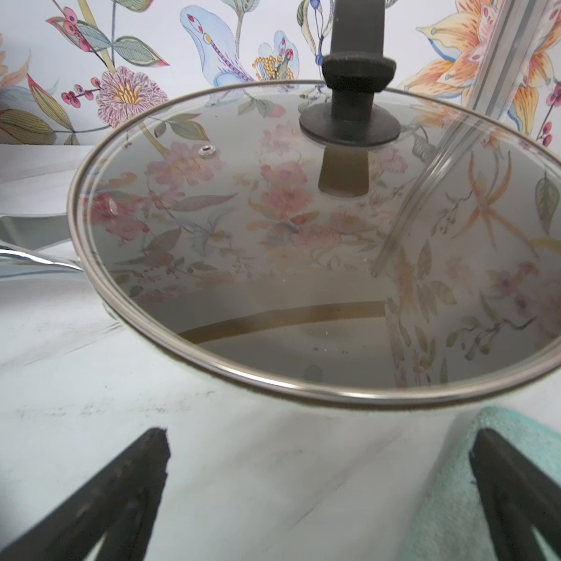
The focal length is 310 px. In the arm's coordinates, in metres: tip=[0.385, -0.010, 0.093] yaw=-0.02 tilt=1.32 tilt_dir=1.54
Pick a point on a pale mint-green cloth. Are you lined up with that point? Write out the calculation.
Pale mint-green cloth: pixel (449, 532)
Where the gripper would land, going straight down: (309, 519)
Gap right in the image ≈ 0.064 m
Gap up in the image ≈ -0.004 m
Image right, in the arm's axes = (cos(yaw), sin(yaw)) = (cos(-0.02), sin(-0.02)) = (1.000, -0.020)
Image up, in the arm's axes = (-sin(yaw), cos(yaw)) = (0.020, 1.000)
Move = gap right · image right + gap up · image up = 0.064 · (1.000, -0.020) + (-0.004) · (0.020, 1.000) = (0.064, -0.005) m
New position = tip + move = (0.385, -0.010) + (0.064, -0.005) = (0.449, -0.015) m
Length of the move = √(0.064² + (-0.005)²) = 0.064 m
Lined up (within 0.02 m)? 0.064 ≥ 0.02, so no
